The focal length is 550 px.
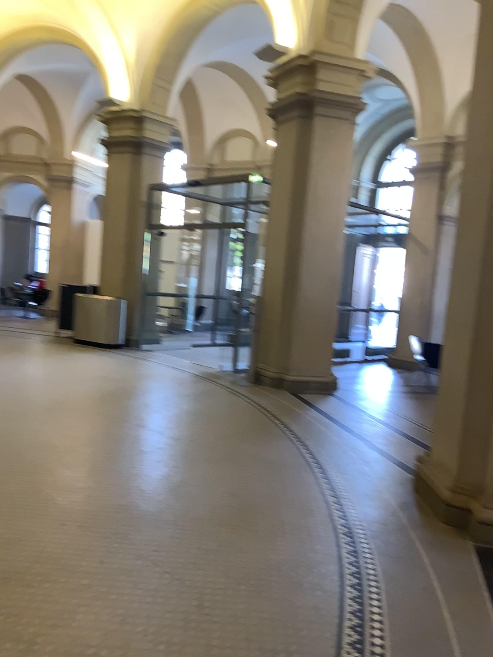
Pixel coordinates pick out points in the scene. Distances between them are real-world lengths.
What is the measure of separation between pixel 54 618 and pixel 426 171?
386 centimetres

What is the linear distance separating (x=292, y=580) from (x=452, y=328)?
1.97 m

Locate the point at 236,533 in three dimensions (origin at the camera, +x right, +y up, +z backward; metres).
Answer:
(-0.06, -1.27, -3.27)

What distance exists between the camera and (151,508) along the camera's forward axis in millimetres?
3535

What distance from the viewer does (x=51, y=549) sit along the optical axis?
2.93m

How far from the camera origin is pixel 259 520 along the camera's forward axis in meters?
3.47

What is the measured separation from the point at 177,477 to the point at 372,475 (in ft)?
5.21

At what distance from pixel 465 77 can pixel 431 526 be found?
10.4 feet

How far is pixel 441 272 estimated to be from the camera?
4086mm

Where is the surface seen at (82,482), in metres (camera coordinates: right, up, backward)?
(-1.15, -1.14, -3.85)

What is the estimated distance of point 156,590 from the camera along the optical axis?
2.64 m

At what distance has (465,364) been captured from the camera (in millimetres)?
3617

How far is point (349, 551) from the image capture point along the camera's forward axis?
3184 mm

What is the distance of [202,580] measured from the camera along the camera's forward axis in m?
2.76

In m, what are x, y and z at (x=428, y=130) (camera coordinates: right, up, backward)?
(1.41, 1.47, -4.21)

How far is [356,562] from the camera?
10.1 feet

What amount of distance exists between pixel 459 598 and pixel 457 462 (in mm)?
1119
